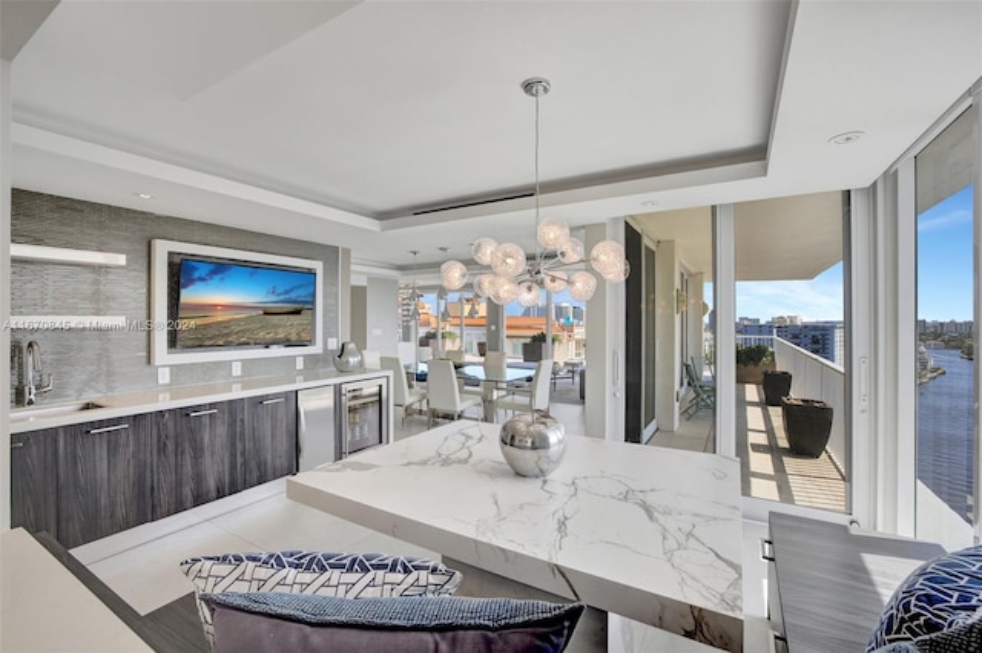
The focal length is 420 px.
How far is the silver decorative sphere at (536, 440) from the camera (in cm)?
158.1
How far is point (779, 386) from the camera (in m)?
3.158
